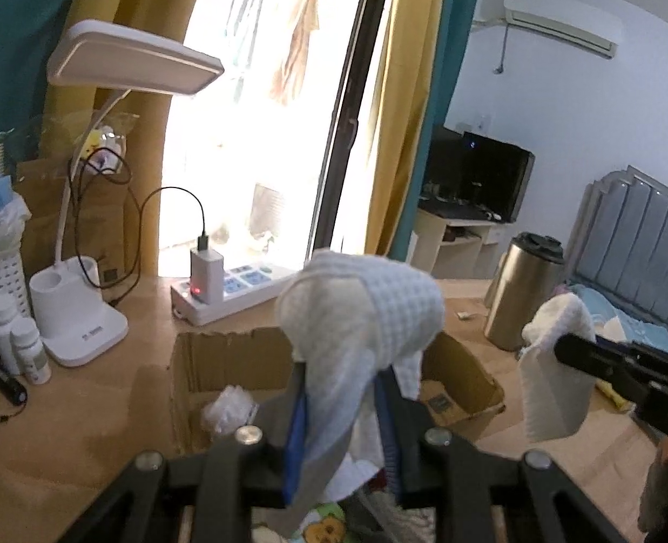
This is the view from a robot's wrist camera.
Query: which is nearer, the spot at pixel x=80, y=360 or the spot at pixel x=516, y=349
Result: the spot at pixel x=80, y=360
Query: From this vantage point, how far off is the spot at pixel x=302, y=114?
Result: about 153.5 centimeters
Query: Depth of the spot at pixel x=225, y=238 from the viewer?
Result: about 179.7 centimeters
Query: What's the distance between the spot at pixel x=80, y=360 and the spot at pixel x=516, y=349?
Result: about 55.7 centimeters
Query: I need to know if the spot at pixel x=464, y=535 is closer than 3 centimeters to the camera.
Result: no
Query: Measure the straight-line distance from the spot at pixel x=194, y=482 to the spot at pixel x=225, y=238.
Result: about 184.6 centimeters
